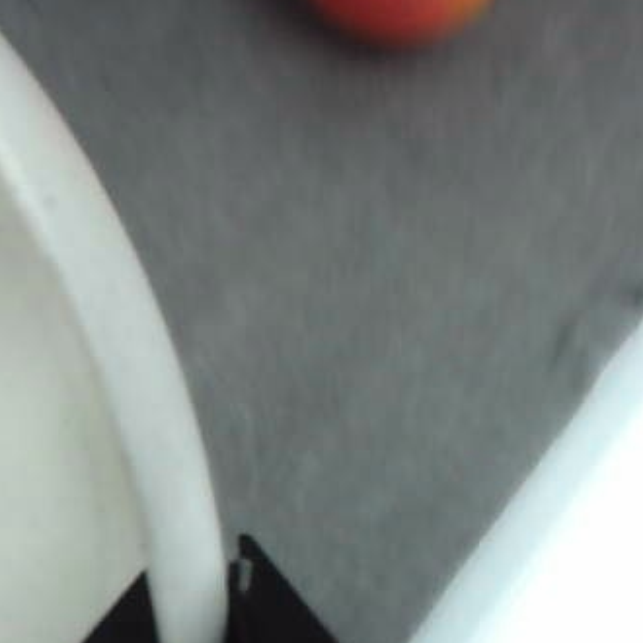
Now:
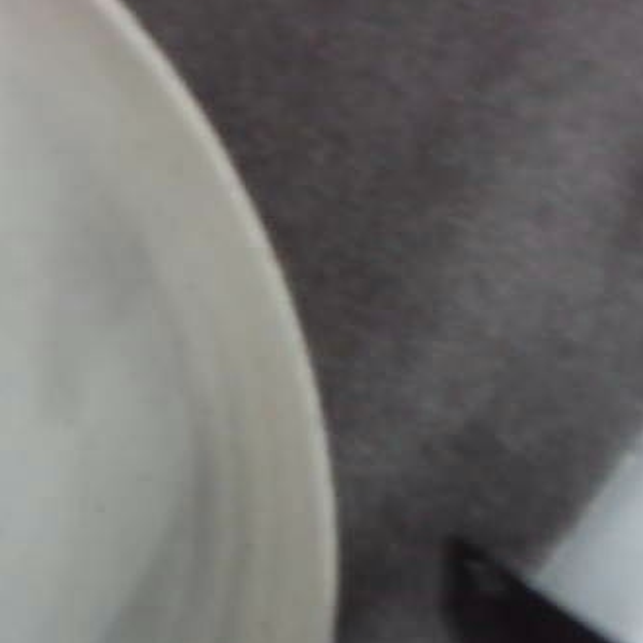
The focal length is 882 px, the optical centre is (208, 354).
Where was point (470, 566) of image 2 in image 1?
on the gripper
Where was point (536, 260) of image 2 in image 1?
[525, 357]
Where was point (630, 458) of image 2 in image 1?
[557, 439]
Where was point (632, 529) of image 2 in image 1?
[558, 468]
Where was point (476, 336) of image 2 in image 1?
[500, 385]
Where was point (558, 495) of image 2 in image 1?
[529, 453]
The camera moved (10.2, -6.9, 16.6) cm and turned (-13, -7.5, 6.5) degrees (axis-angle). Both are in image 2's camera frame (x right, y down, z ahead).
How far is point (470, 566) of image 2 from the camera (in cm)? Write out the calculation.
Same point in image 1: it moves with the camera, so can't triangulate
Depth ≈ 11.4 cm
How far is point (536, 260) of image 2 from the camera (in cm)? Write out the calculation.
Same point in image 1: (525, 357)
Lens distortion: small
Corrected for the turn = (525, 357) rotated by (13, 7.5, -6.5) degrees = (662, 101)
Parallax in y = 101 - 260 = -159 px
Pixels from centre = 101 - 354 = -253 px
Depth = (focal length · move down - pixels from centre · move ahead) / parallax = (882 · (-6.9) - (-253) · 16.6) / (-159) = (-6085.8 - (-4199.8)) / (-159) = -1886 / (-159) = 11.9 cm
